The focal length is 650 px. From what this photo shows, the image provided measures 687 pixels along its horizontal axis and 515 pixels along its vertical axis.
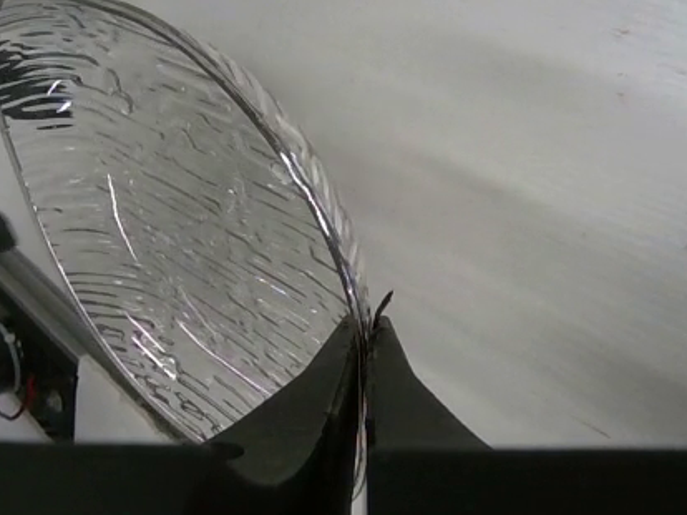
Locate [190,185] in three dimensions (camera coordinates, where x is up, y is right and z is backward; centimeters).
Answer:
(2.1, -4.4, -19.0)

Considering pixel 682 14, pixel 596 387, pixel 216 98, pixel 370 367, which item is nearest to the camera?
pixel 370 367

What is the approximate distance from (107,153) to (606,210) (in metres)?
0.170

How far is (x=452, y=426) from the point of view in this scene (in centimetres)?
8.3

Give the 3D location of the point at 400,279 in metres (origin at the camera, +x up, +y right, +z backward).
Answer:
(-0.010, 0.027, -0.302)

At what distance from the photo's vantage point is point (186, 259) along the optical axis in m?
0.200

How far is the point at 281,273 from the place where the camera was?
0.183m

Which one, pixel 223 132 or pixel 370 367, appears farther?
pixel 223 132

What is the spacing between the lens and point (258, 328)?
0.631 feet

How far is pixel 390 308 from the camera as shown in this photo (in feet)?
1.015

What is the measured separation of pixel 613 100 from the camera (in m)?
0.222

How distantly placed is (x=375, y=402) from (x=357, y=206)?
0.225 m

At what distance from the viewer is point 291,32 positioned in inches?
12.75

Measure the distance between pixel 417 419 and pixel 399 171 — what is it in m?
0.217

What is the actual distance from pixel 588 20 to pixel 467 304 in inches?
4.83

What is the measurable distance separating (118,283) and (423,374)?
148mm

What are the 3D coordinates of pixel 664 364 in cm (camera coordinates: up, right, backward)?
(-3.8, 11.5, -22.4)

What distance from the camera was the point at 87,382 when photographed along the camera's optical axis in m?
0.528

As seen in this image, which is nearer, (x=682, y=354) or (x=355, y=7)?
(x=682, y=354)

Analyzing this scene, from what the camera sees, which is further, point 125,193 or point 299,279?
point 125,193

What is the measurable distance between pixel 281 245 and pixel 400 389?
0.294 feet

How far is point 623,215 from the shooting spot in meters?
0.226

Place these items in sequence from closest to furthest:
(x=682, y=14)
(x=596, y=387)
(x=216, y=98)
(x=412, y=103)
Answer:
(x=216, y=98)
(x=682, y=14)
(x=596, y=387)
(x=412, y=103)
